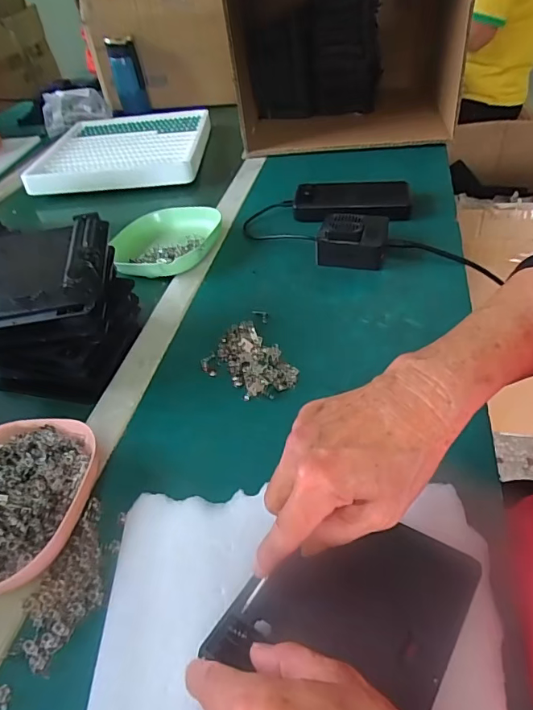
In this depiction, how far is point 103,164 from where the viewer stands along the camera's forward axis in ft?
2.581

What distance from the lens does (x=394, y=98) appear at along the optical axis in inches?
39.88

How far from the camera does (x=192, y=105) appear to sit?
107.3cm

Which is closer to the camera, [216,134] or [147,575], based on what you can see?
[147,575]

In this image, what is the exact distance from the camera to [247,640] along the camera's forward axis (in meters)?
0.262

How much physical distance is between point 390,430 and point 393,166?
68.7 cm

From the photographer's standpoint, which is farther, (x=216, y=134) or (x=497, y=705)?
(x=216, y=134)

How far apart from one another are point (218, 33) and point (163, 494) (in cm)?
93.1

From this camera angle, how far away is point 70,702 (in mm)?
266

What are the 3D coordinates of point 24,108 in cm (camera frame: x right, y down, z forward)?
(-55.6, -56.7, 107.1)

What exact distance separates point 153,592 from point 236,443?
123mm

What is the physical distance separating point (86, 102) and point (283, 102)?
406 mm

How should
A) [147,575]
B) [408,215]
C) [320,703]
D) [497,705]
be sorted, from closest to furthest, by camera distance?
[320,703], [497,705], [147,575], [408,215]

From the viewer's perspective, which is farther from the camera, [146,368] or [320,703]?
[146,368]

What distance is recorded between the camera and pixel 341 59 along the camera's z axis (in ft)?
2.816

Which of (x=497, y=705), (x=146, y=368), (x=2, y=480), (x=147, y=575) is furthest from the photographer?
(x=146, y=368)

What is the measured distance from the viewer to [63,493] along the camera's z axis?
34.4 centimetres

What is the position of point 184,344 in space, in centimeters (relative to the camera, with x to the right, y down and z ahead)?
(-8.4, -1.0, 47.9)

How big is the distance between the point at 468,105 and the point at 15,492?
1.444 metres

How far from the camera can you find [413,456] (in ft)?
0.778

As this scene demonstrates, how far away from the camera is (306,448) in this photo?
248mm

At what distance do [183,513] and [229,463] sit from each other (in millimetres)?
53

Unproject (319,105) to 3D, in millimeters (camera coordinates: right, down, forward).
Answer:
(106, -500, 935)
